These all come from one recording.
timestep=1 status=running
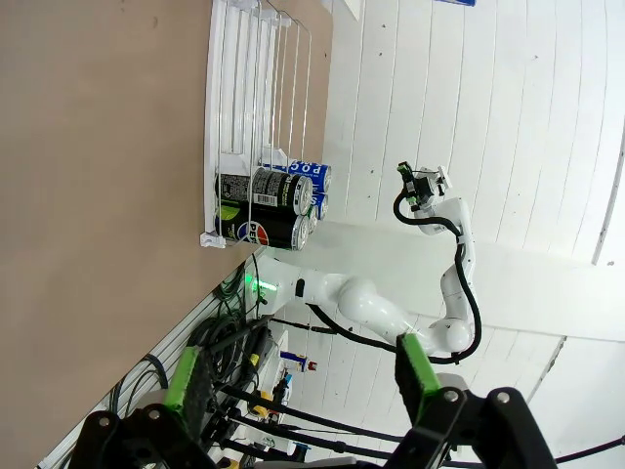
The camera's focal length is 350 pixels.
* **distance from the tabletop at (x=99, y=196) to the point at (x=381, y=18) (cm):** 198
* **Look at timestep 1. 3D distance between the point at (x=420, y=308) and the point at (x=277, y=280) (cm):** 145
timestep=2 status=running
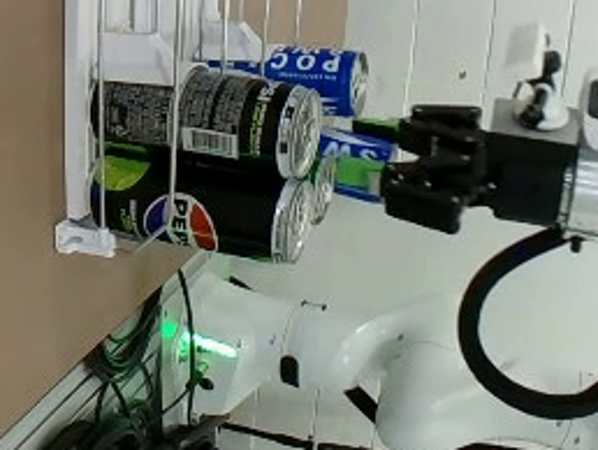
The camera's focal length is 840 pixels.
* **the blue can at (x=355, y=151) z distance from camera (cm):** 64
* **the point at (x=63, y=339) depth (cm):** 55
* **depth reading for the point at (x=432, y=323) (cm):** 108
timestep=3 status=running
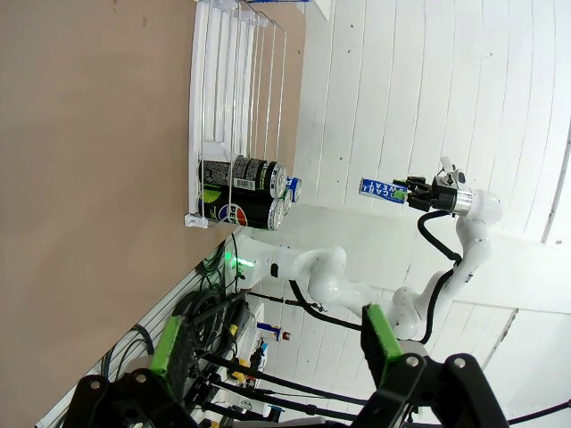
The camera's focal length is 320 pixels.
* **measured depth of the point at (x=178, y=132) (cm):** 45
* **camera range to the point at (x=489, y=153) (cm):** 179
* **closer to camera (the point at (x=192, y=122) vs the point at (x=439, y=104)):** point at (x=192, y=122)
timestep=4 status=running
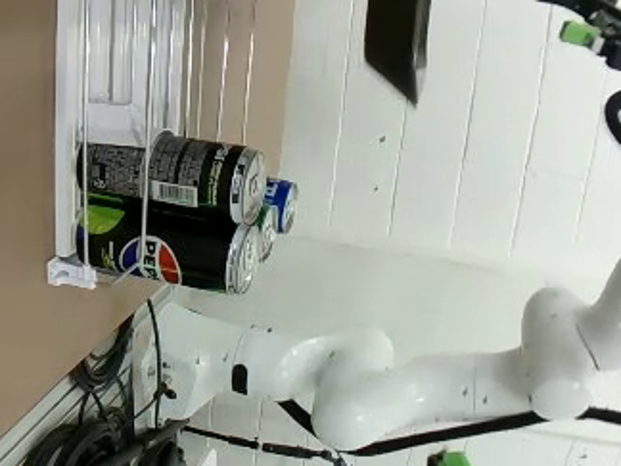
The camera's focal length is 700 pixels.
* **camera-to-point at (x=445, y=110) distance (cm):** 203
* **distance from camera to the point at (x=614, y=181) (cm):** 199
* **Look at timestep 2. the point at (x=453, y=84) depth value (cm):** 206
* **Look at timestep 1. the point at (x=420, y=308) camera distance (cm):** 223
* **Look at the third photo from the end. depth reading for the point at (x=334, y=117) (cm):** 63
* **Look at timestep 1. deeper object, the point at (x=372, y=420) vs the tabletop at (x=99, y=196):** point at (x=372, y=420)
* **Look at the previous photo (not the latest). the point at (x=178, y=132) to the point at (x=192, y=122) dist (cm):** 3
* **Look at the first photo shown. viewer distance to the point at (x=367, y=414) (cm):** 272
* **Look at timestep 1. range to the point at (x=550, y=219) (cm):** 186
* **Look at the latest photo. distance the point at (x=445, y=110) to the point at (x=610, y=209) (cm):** 60
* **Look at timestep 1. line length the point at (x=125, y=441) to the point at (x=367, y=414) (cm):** 304
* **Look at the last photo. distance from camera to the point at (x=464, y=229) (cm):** 211
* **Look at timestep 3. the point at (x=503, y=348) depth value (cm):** 219
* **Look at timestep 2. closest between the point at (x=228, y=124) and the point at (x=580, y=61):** point at (x=228, y=124)
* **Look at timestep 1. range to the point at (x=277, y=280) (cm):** 109
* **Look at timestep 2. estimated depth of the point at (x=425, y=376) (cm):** 100
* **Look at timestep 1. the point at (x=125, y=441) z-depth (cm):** 8
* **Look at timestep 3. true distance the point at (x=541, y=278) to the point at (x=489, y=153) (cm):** 111
